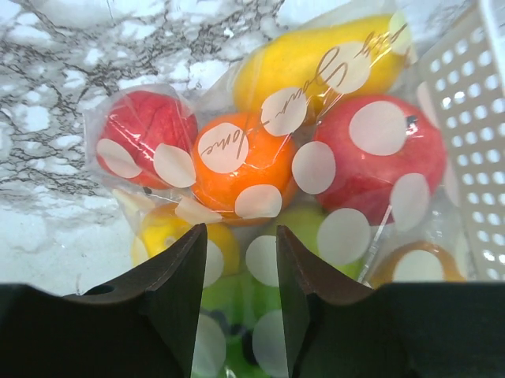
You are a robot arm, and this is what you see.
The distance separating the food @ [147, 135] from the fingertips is 0.08m.
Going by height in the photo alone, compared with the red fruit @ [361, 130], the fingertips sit lower.
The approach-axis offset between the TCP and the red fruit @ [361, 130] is 0.04m.
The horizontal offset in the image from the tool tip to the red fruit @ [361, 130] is 0.06m right.
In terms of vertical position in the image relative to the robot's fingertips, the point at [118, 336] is further down.
